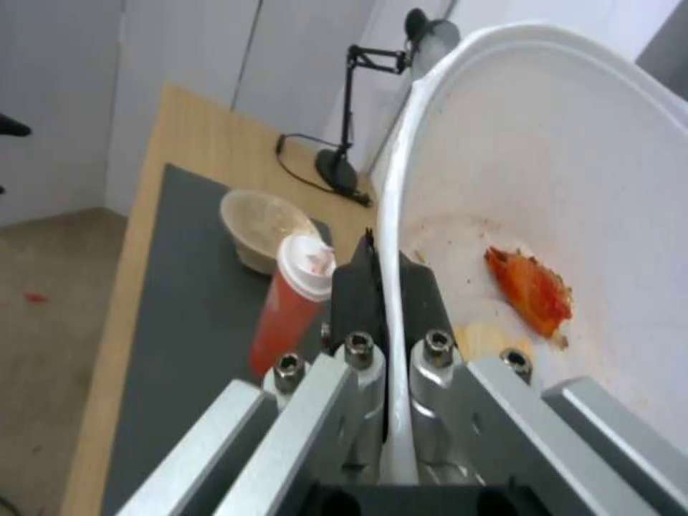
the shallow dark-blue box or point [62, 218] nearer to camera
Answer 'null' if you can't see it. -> null
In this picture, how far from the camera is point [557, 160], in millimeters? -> 202
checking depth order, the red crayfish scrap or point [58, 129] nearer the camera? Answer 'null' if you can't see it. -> red crayfish scrap
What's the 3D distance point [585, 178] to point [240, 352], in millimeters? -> 510
